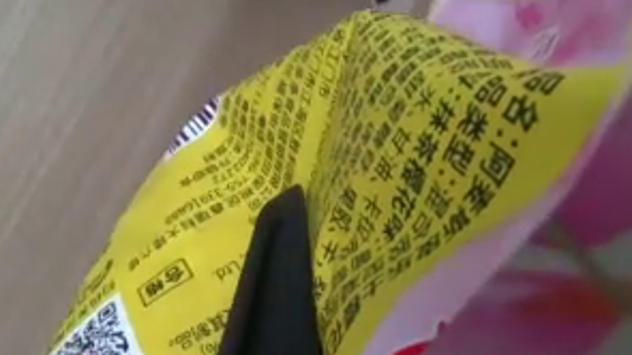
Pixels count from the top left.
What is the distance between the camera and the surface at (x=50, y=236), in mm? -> About 394mm.
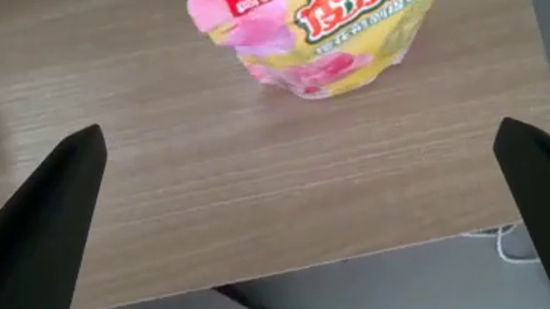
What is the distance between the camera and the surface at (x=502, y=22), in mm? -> About 422mm.
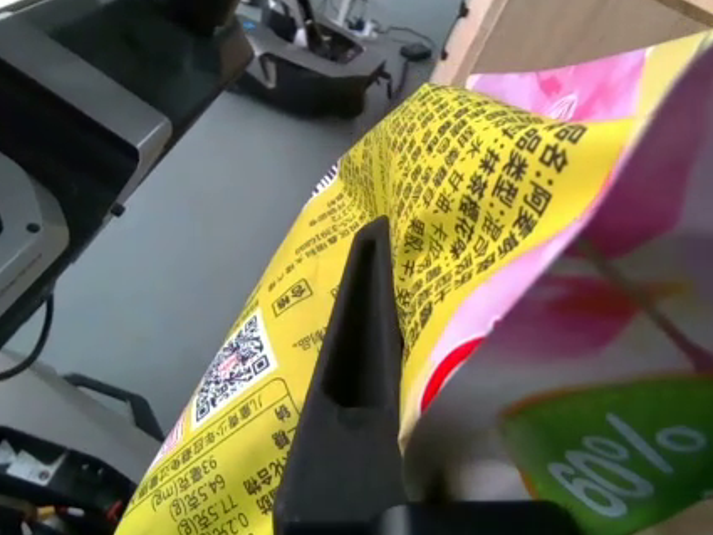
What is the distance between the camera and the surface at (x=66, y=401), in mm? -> About 904mm.
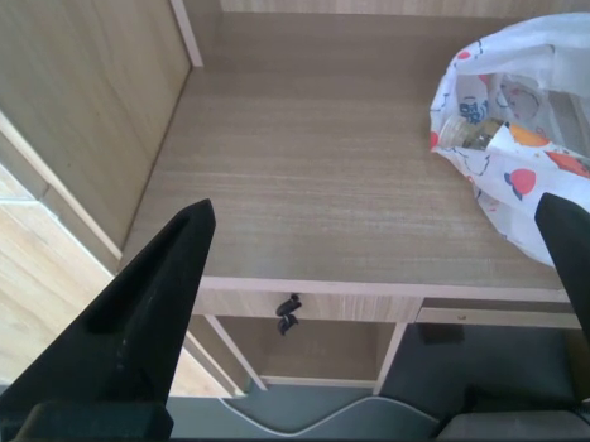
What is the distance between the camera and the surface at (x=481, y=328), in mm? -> About 1067mm.
